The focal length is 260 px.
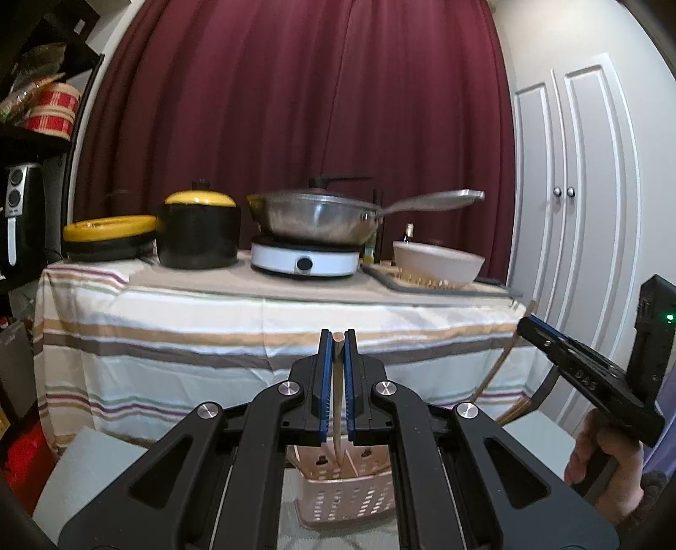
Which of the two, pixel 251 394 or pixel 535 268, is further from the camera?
pixel 535 268

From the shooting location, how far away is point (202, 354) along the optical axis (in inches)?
14.24

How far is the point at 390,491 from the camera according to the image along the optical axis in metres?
0.222

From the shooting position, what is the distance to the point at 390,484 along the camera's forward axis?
0.701 ft

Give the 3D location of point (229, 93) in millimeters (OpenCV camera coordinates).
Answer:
(-398, -659, 730)

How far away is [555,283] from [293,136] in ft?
3.682

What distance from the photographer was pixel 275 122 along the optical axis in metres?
0.782

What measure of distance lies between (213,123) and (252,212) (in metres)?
0.529

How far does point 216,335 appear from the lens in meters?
0.367

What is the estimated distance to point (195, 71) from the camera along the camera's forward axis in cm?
63.1

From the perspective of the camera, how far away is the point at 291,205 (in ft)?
1.525

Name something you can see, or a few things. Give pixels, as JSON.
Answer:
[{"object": "pale wooden chopstick", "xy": [337, 381]}]

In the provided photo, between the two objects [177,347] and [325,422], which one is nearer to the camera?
[325,422]

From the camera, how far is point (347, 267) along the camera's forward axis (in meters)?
0.546

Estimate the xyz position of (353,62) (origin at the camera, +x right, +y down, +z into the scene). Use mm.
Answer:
(59, -782, 736)

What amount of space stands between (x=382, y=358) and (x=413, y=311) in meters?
0.117

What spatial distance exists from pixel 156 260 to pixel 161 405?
0.343 m

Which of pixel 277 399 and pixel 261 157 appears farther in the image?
pixel 261 157
